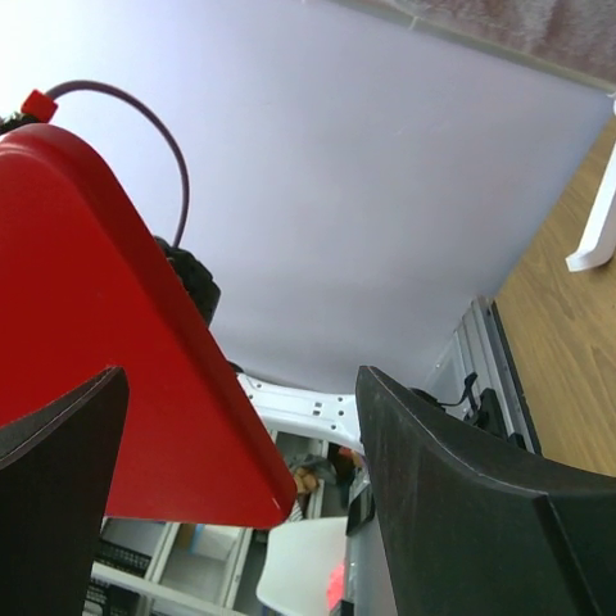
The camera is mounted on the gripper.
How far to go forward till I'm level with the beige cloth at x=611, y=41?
approx. 14.9cm
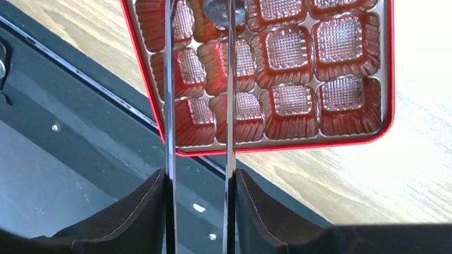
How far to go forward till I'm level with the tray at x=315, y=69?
approx. 12.2cm
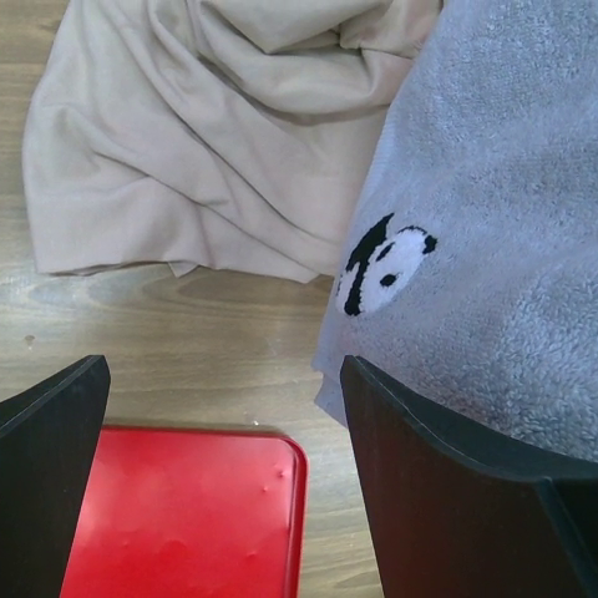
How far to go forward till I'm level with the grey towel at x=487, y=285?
approx. 0.7cm
